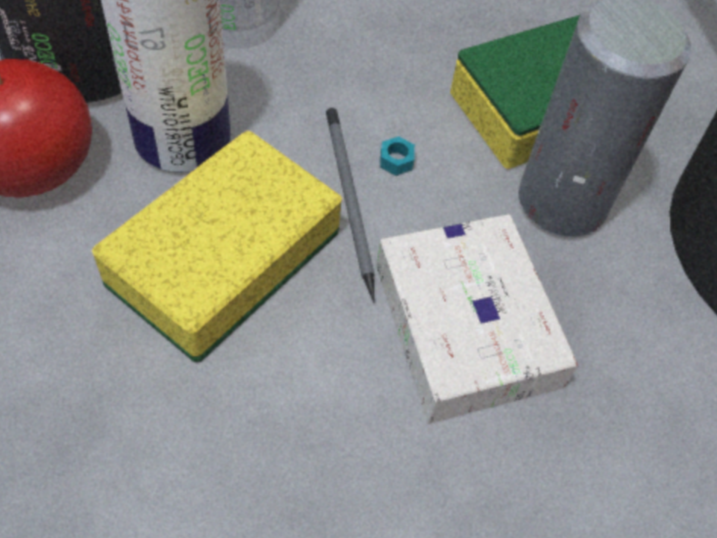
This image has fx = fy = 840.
the depth at the pen @ <350, 200> in millimetres? 460 mm
how far away is the surface at <78, 509> from the camera in this shot
Measure in millimetres. 375 mm
The sponge @ <219, 244> is how far from the camera in millimetres? 409 mm
If I'm looking through this camera, how far away is the surface at <316, 376> in millimetres? 412 mm
Kindly provide the distance between the surface at <316, 376> and the pen @ <350, 200>. Measure in millimetres. 102 mm
Give me the depth of the surface at <120, 425>. Measure in millimetres. 395 mm
